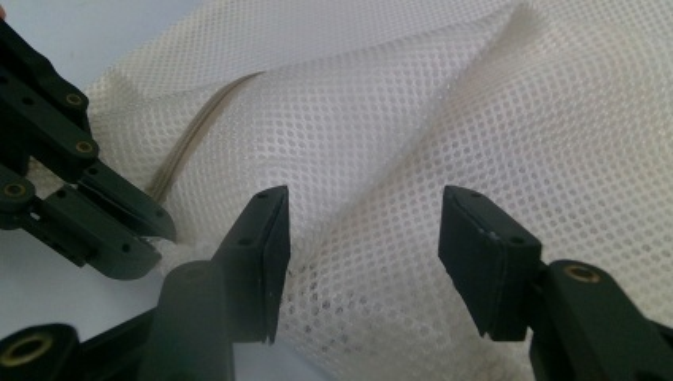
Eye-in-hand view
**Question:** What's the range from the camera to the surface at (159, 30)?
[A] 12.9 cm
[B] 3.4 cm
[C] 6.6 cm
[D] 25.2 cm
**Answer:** [D] 25.2 cm

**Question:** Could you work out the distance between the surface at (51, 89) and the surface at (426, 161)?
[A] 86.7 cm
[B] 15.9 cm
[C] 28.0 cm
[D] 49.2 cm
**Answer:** [B] 15.9 cm

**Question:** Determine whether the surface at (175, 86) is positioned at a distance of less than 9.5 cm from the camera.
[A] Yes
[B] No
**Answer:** [B] No

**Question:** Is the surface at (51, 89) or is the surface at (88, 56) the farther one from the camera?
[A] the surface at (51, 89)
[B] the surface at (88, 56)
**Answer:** [B] the surface at (88, 56)

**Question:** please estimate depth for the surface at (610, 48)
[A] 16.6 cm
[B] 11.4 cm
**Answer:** [A] 16.6 cm

